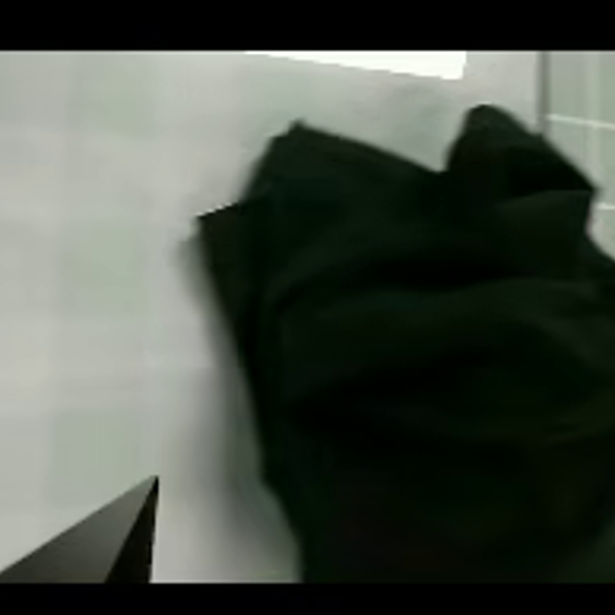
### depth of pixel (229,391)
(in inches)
13.4

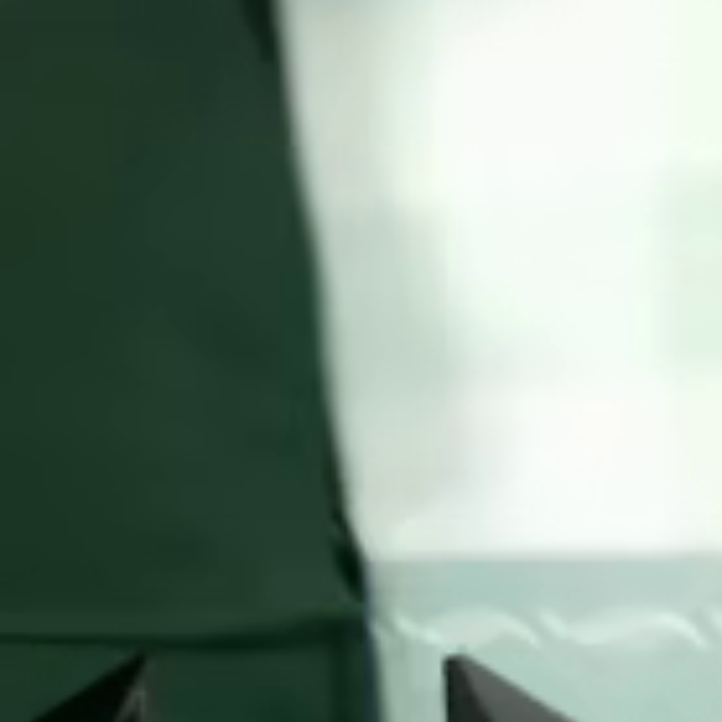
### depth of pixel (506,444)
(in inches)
10.3

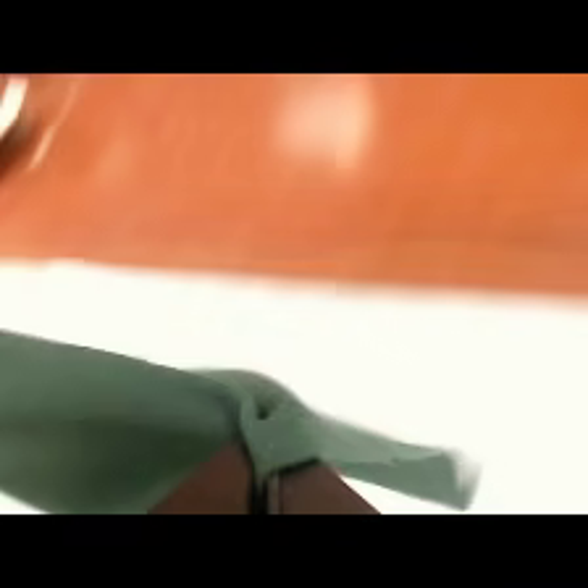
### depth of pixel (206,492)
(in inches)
5.5

